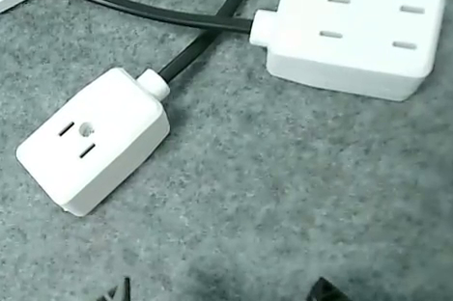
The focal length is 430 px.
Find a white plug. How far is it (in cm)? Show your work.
Location: (358, 39)
Endpoints: (254, 18), (436, 49)
Size in pixels = sqrt((436 - 254)^2 + (49 - 18)^2) = 185 px
Actual size: about 5.7 cm
Distance = focal length * actual size / size in pixels = 430 * 5.7 / 185 = 13.2 cm
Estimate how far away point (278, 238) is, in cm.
14.8
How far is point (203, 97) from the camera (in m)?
0.17
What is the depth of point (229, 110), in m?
0.16
